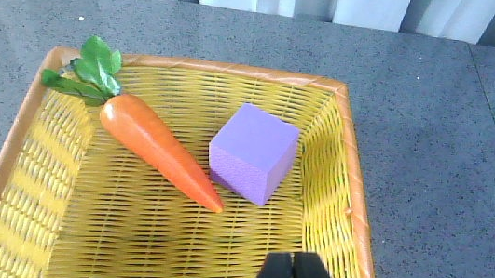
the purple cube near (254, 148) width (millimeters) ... 74
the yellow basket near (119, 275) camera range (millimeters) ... 378
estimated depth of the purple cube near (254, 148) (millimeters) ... 398
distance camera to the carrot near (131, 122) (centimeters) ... 40
